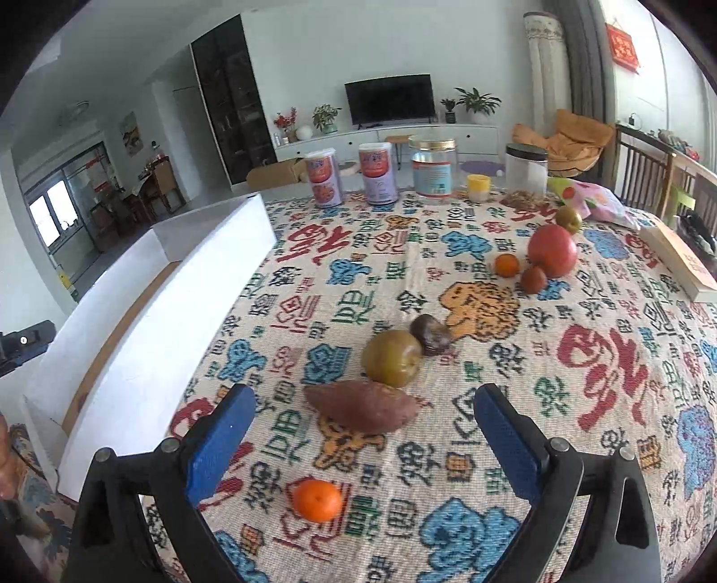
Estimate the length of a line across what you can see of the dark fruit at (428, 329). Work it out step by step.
Real size ≈ 3.8 cm
Edges: (419, 315), (443, 352)
Size in pixels = √((443 - 419)² + (352 - 315)²) = 44 px
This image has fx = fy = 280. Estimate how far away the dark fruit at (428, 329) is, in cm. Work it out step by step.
Depth = focal length × real size / size in pixels = 280 × 3.8 / 44 = 24.2 cm
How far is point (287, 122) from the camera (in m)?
2.473
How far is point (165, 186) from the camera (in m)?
2.941
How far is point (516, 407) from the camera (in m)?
0.185
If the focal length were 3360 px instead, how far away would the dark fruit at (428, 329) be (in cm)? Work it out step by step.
Depth = focal length × real size / size in pixels = 3360 × 3.8 / 44 = 290.2 cm
